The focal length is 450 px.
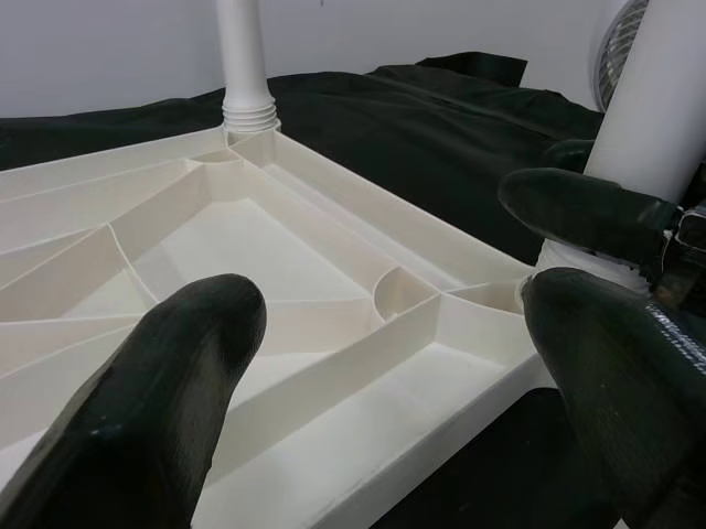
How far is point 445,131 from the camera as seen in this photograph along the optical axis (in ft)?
1.60

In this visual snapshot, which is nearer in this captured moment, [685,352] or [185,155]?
[685,352]

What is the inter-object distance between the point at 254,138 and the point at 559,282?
0.34m

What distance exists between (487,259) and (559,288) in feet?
0.50

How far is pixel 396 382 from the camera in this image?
19.4cm

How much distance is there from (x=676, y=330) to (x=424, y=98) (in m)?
0.57

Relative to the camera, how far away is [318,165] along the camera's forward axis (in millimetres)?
340

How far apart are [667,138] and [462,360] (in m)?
0.12

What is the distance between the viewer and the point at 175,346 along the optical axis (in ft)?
0.22

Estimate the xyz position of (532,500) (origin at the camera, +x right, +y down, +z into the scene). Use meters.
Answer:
(0.068, 0.092, 0.169)

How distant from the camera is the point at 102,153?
0.34 metres

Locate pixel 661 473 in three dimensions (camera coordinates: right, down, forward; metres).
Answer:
(0.042, 0.029, 0.060)

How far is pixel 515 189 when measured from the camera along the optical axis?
0.17m

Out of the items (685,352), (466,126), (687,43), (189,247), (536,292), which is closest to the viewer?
(685,352)

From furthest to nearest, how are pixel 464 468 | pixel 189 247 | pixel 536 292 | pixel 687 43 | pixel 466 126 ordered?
1. pixel 466 126
2. pixel 189 247
3. pixel 464 468
4. pixel 687 43
5. pixel 536 292

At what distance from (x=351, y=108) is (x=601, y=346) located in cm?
50.5

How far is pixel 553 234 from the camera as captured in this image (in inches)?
6.60

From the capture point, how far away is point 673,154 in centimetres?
13.9

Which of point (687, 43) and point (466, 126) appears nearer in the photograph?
point (687, 43)

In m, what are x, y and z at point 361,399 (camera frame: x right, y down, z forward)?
(0.003, 0.057, 0.186)

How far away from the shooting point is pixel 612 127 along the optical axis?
0.491 feet

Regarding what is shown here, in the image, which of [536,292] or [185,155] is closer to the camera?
[536,292]

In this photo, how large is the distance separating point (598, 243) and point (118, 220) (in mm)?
266
